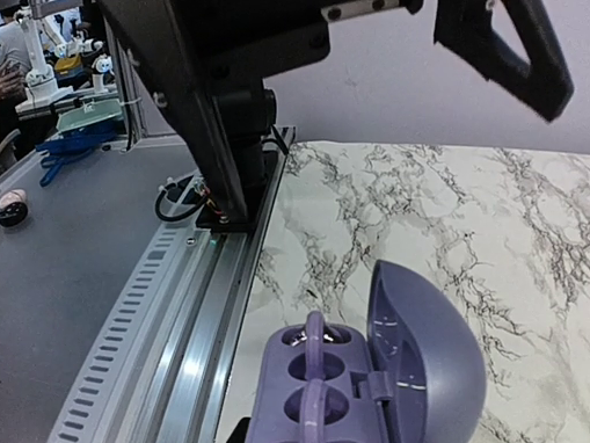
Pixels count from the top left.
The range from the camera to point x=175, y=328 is 32cm.
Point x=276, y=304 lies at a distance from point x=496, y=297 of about 20cm.
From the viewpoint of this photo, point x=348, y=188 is 50cm away.
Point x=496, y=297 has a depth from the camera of 32cm.
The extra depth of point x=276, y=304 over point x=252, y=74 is 18cm.
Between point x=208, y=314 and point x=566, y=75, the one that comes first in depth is point x=566, y=75.
